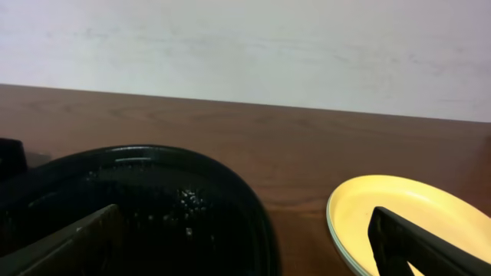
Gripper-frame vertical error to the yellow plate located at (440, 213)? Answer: Down 5.9 inches.
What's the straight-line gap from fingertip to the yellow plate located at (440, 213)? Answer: 13.5 inches.
